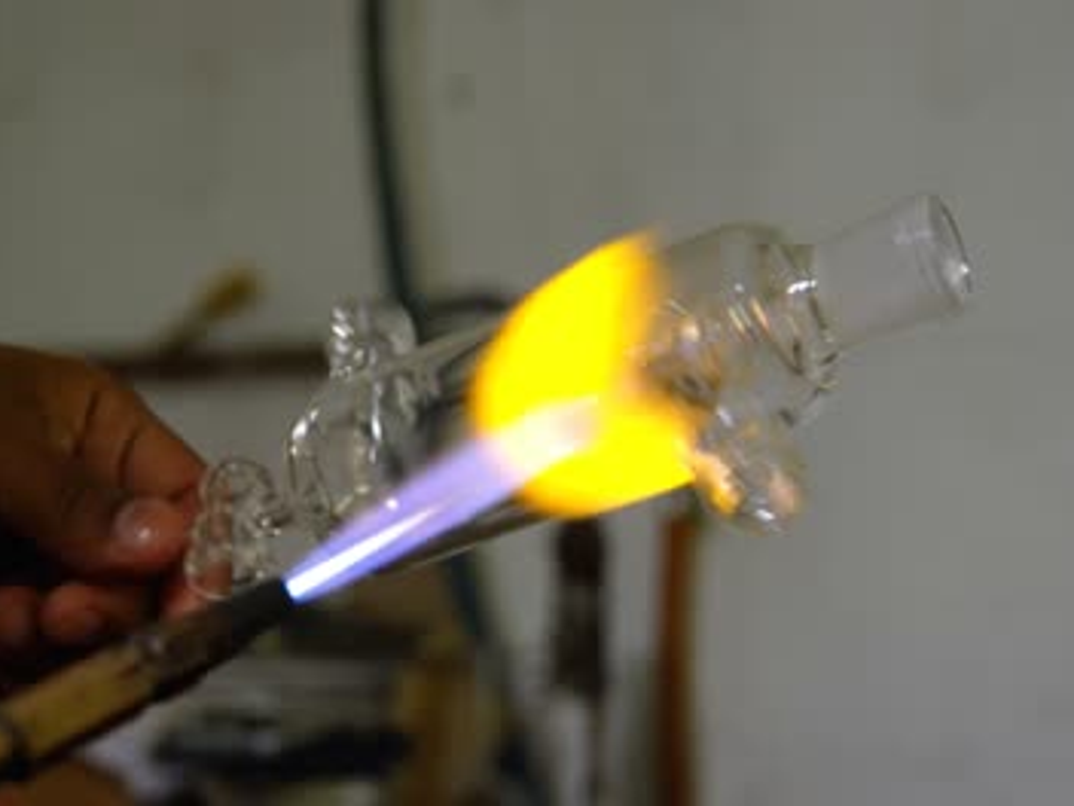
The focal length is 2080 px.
Question: Looking at this photo, what's the depth of the glass flask?
Answer: 56.6 centimeters from the camera.

Question: What is the depth value of the spot at 547,453?
Answer: About 53.3 centimeters from the camera.

Question: Going by depth from the camera, is the spot at 154,596 the nearer one relative to the spot at 742,377? Yes or no?
Answer: No.

Question: More than 100 centimeters between the camera and the spot at 569,380? Yes or no?
Answer: No.

Question: Give the 3D distance separating the spot at 569,380 and the glass flask at 694,349.
Answer: I'd say 3.9 centimeters.

Question: Between the spot at 742,377 and the spot at 154,596, how far is it?
Answer: It comes to 25.4 centimeters.

